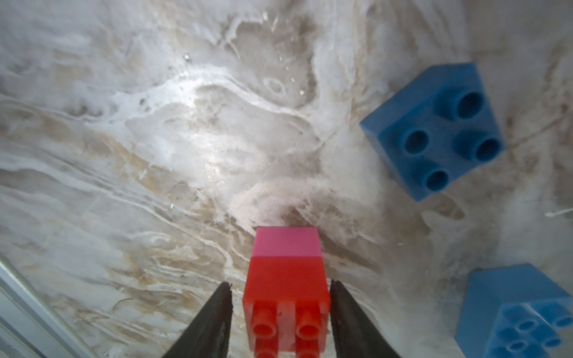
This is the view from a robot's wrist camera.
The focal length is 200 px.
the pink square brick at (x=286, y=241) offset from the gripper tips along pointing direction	0.4 in
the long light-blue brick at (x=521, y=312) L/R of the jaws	Right
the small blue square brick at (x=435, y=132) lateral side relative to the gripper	Right
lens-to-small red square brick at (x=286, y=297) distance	3.0 in
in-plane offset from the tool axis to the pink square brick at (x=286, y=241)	Right by 0.1 in and up by 0.7 in
